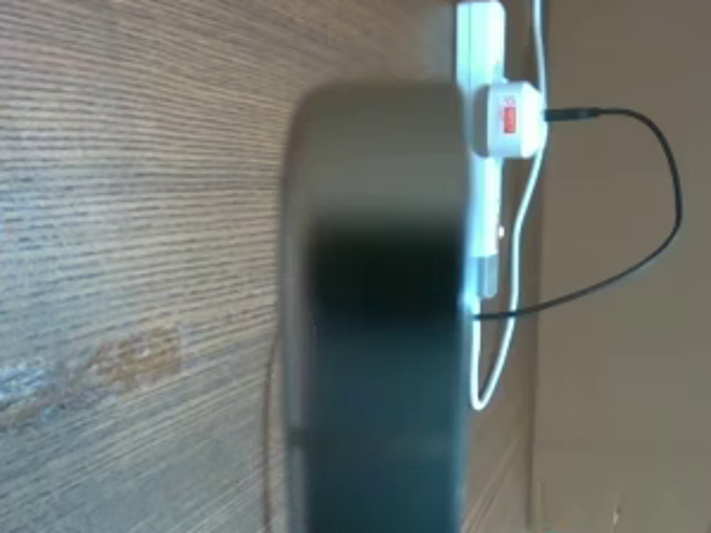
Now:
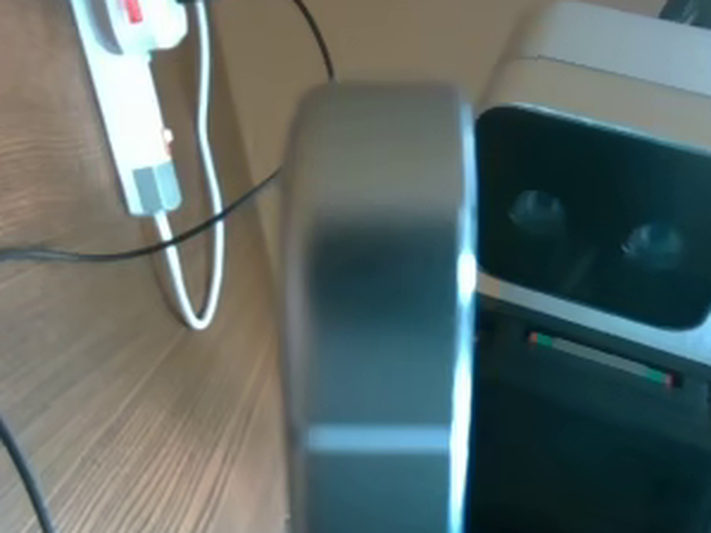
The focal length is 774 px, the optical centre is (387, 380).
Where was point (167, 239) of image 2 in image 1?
[475, 322]
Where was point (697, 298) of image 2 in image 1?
out of view
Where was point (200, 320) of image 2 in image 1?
[480, 401]
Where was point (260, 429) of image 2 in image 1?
[497, 517]
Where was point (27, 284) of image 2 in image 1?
hidden
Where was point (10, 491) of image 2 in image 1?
hidden
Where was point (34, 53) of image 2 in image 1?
hidden
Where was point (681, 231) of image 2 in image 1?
out of view
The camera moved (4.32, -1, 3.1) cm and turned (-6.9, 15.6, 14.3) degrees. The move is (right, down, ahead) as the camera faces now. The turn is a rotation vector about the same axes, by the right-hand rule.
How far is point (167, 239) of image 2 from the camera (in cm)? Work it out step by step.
Match in image 1: (475, 322)
Lens distortion: small
Without the rotation = (475, 322) rotated by (6.9, -15.6, -14.3) degrees = (235, 233)
Disparity in x = 235 - 167 = 68 px
Pixels from centre = 235 - 387 = -152 px
Depth = (focal length * move right - pixels from centre * move ahead) / disparity = (774 * 4.32 - (-152) * 3.1) / 68 = (3343.68 - (-471.2)) / 68 = 3814.88 / 68 = 56.1 cm
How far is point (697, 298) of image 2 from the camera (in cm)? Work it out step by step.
Match in image 1: out of view, so can't triangulate
Depth by eye ≈ 11.8 cm
